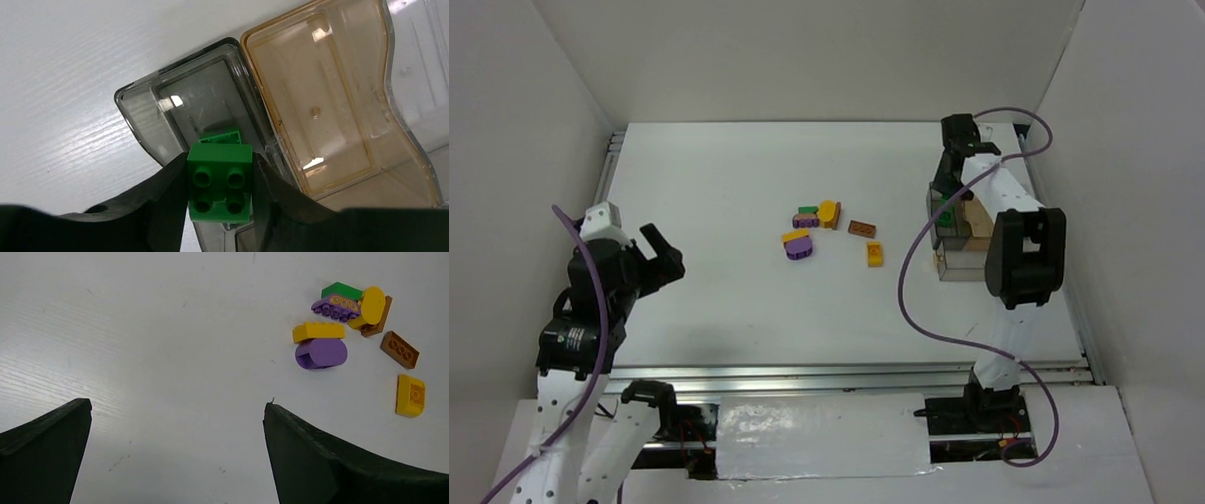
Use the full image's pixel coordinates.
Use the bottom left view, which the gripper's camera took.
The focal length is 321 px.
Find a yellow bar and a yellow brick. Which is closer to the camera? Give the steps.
Yellow bar: at (318, 331), depth ≈ 42.9 cm
Yellow brick: at (410, 395), depth ≈ 47.7 cm
Depths: 42.9 < 47.7
Closer to the camera: yellow bar
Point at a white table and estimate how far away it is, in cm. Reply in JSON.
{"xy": [131, 297], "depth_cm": 38.9}
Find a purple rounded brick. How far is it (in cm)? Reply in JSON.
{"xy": [321, 354], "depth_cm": 42.5}
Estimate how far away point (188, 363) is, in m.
0.40
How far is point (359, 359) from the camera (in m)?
0.48
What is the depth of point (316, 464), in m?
0.09
